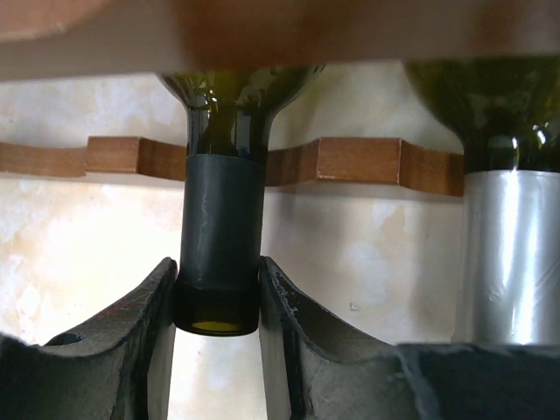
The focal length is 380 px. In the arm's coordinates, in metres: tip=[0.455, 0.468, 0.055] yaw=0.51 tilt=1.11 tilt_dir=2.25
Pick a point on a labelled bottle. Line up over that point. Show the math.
Labelled bottle: at (517, 104)
Going straight down, the gripper lands at: (220, 264)
Offset right in the picture ≈ 0.096 m
Offset up in the picture ≈ 0.039 m
Picture right, in the arm's axes = (cos(yaw), sin(yaw)) = (cos(0.51), sin(0.51)) = (0.873, 0.488)
Picture up, in the arm's axes = (-sin(yaw), cos(yaw)) = (-0.488, 0.873)
Move = offset right × picture right + offset up × picture up = 0.096 × (0.873, 0.488) + 0.039 × (-0.488, 0.873) = (0.065, 0.081) m
Goal = tip + move = (0.455, 0.468) + (0.065, 0.081) = (0.520, 0.549) m
Length of the move = √(0.065² + 0.081²) = 0.104 m
Lined up before moving (within 0.02 m)? 0.104 ≥ 0.02, so no
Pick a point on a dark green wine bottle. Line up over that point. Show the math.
Dark green wine bottle: at (234, 101)
Going straight down, the gripper lands at: (220, 264)
Offset right in the picture ≈ 0.017 m
Offset up in the picture ≈ 0.050 m
Picture right, in the arm's axes = (cos(yaw), sin(yaw)) = (cos(0.51), sin(0.51)) = (0.873, 0.488)
Picture up, in the arm's axes = (-sin(yaw), cos(yaw)) = (-0.488, 0.873)
Move = offset right × picture right + offset up × picture up = 0.017 × (0.873, 0.488) + 0.050 × (-0.488, 0.873) = (-0.010, 0.052) m
Goal = tip + move = (0.455, 0.468) + (-0.010, 0.052) = (0.445, 0.520) m
Length of the move = √((-0.010)² + 0.052²) = 0.053 m
Lined up before moving (within 0.02 m)? 0.053 ≥ 0.02, so no
